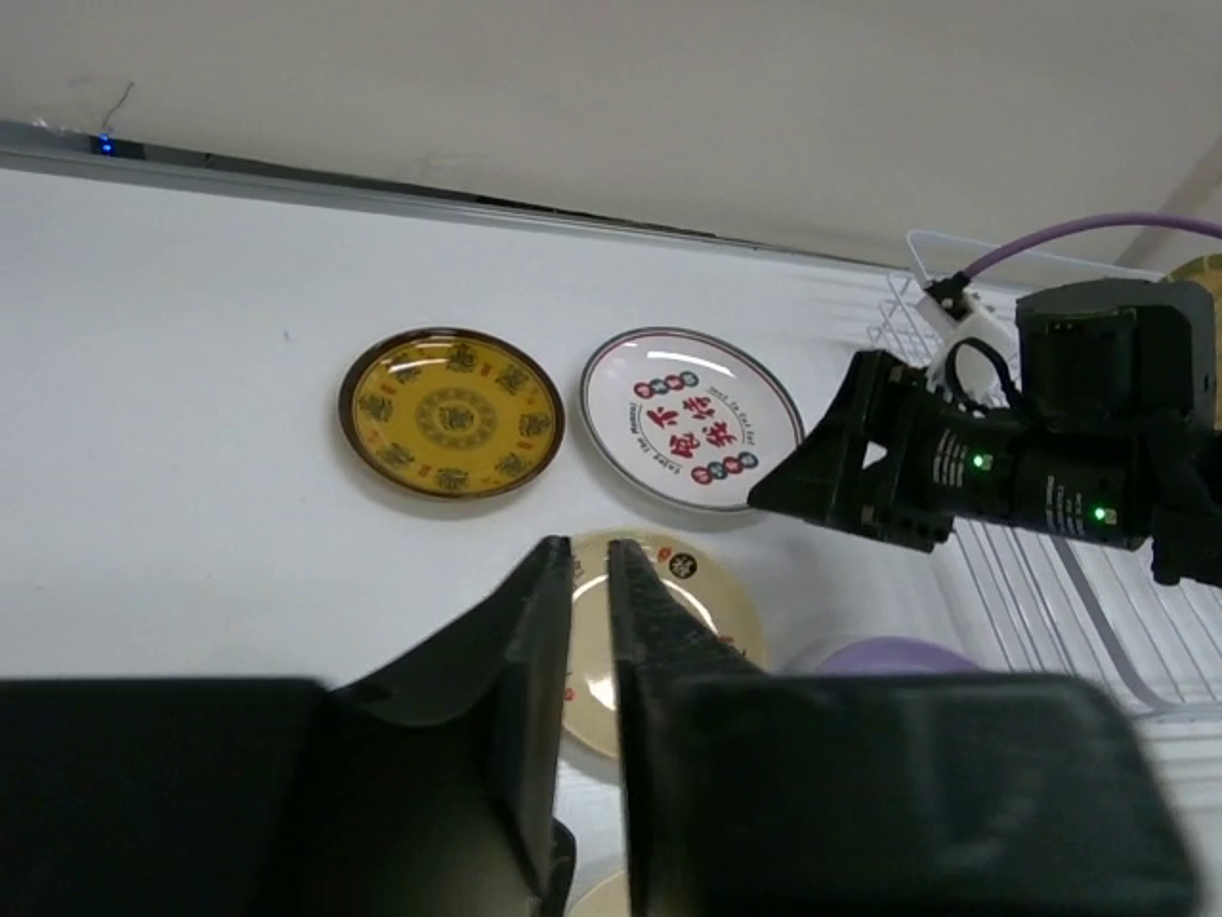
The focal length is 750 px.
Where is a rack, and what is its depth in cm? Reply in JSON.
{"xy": [1079, 610], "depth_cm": 56.4}
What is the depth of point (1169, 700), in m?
0.535
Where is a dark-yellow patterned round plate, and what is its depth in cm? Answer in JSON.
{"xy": [447, 409], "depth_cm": 50.2}
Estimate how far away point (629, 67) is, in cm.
61.1
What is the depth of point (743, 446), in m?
0.569
